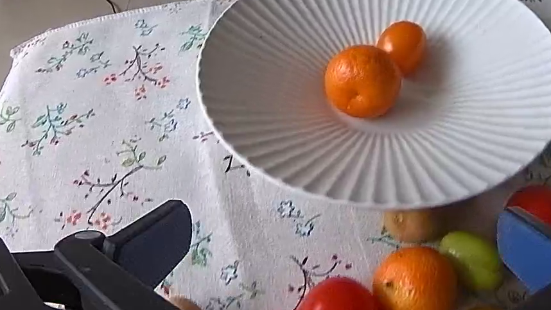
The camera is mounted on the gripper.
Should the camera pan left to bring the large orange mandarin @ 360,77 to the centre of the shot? no
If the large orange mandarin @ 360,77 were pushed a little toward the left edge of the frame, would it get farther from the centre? no
